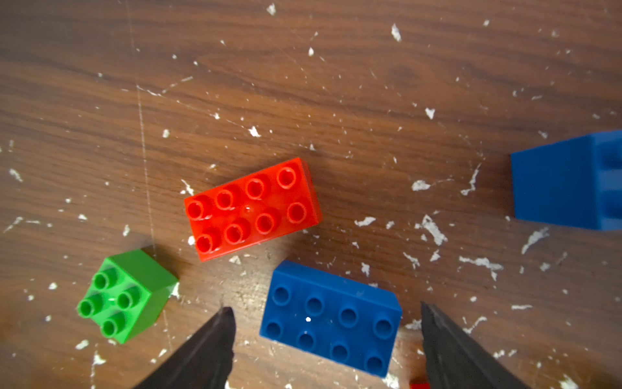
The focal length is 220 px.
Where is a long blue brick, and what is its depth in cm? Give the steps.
Position in the image: (331, 323)
Endpoints: (267, 298), (395, 338)
Size in the image = √((395 − 267)² + (338 − 298)²) = 134 px
Physical size ≈ 5.9 cm
Depth = focal length × physical size ÷ size in the image = 220 × 5.9 ÷ 134 = 9.7 cm
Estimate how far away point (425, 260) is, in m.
0.116
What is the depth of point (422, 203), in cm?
11.6
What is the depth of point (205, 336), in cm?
8.1
